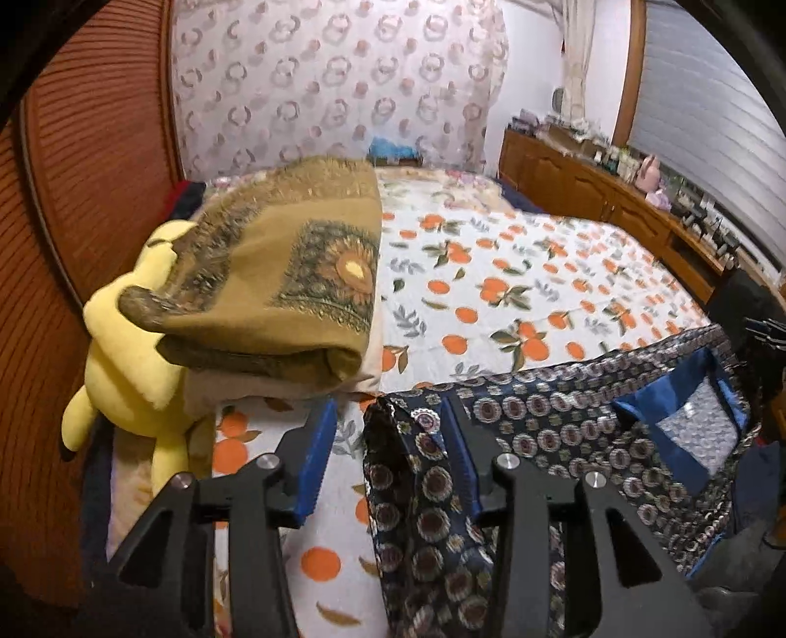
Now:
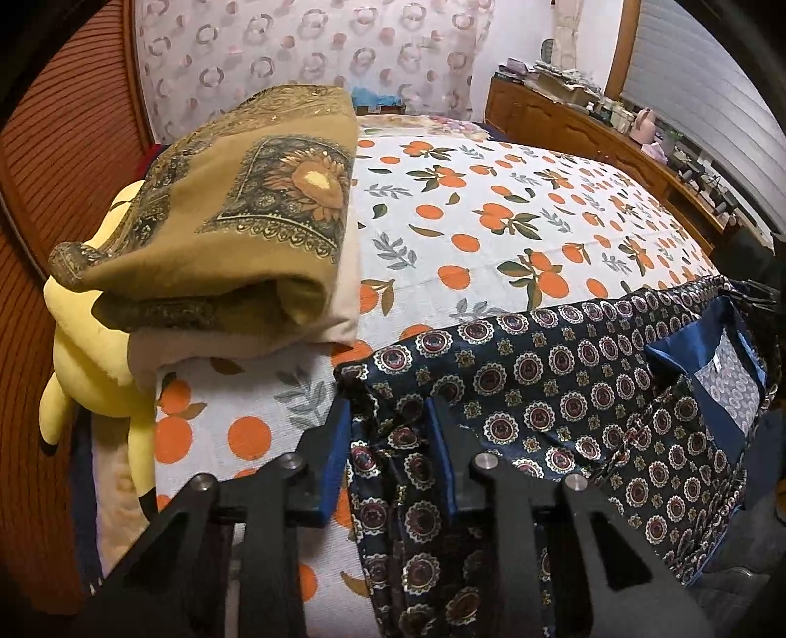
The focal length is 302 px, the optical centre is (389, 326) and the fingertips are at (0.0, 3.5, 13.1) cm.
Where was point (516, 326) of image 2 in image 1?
[502, 380]
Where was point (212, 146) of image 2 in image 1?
[260, 216]
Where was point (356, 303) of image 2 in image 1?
[379, 364]
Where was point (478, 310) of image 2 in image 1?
[472, 372]
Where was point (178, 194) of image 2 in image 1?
[236, 261]
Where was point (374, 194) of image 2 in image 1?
[394, 268]
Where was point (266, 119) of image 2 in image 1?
[303, 192]
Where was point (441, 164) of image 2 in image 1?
[451, 239]
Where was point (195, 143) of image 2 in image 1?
[243, 209]
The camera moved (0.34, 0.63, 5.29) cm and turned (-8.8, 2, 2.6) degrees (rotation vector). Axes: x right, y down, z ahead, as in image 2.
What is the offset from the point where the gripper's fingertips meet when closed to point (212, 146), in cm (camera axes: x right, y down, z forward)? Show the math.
In image 1: (260, 216)
Lens distortion: too large to triangulate
Depth ≈ 15.9 cm
Right of the camera ≈ -12.6 cm
Down from the camera ≈ -12.8 cm
Offset = (right, down, depth) − fingertips = (-12.6, -12.8, 15.9) − (0.0, 3.5, 13.1) = (-12.6, -16.3, 2.8) cm
Between the fingers? no
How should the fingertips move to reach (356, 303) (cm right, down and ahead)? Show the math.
In image 1: (379, 364)
Lens distortion: small
With the camera's turn undone = (379, 364) rotated by (8.8, -2, -2.6) degrees = (369, 318)
Disparity in y = 318 − 303 = 15 px
Pixels from centre = 318 − 326 = -8 px
Depth = (focal length × move down − pixels from centre × move ahead) / disparity = (302 × 0.63 − (-8) × 5.29) / 15 = (190.26 − (-42.32)) / 15 = 232.58 / 15 = 15.5 cm
Right of the camera = (x − centre x) × depth / focal length = (356 − 389) × 15.5 / 302 = -1.7 cm
Down from the camera = (y − centre y) × depth / focal length = (303 − 326) × 15.5 / 302 = -1.2 cm
Offset = (right, down, depth) − fingertips = (-1.7, -1.2, 15.5) − (0.0, 3.5, 13.1) = (-1.7, -4.7, 2.4) cm
Between the fingers? no
